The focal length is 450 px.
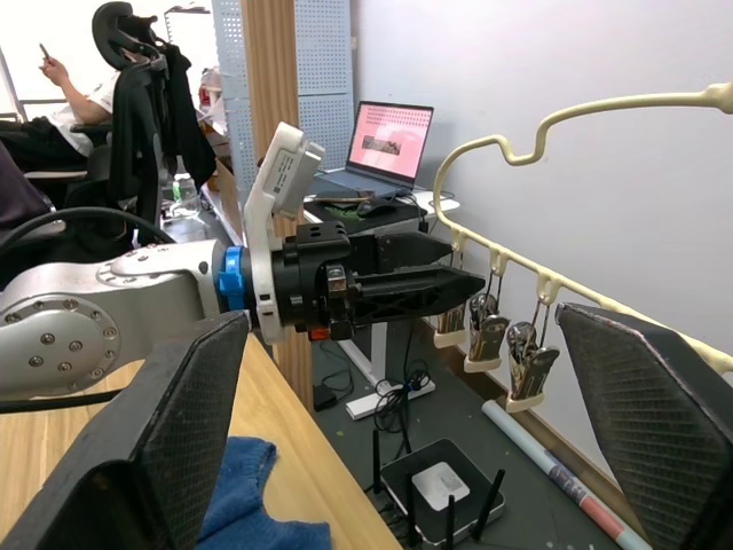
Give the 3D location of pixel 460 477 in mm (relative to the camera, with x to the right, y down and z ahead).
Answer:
(221, 474, 1043)

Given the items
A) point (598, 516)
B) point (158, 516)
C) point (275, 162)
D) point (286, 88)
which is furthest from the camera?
point (598, 516)

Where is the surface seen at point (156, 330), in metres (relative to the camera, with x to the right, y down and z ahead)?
(-0.109, 0.030, 0.233)

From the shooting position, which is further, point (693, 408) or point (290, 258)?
point (290, 258)

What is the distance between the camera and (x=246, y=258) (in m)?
0.247

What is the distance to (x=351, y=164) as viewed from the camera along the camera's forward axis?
146.7 cm

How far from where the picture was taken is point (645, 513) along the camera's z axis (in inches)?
2.93

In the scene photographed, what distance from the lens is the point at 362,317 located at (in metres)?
0.257

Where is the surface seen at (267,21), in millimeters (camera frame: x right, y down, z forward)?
(-90, -229, 403)

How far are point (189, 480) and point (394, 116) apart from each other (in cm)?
135.8

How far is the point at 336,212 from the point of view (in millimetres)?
1142

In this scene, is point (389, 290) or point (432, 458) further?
point (432, 458)

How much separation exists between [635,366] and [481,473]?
1.096 metres

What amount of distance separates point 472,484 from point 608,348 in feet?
3.518

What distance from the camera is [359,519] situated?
371mm

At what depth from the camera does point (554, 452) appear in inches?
44.85

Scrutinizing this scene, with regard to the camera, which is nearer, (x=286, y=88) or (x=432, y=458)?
(x=286, y=88)

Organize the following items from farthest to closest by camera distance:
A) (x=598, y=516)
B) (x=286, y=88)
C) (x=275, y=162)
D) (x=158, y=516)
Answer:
(x=598, y=516), (x=286, y=88), (x=275, y=162), (x=158, y=516)

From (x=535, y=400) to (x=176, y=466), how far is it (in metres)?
0.239

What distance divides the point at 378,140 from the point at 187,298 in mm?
1222

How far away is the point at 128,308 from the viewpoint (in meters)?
0.222

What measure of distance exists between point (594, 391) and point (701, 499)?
3.0cm

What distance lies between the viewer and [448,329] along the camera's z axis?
27.8cm
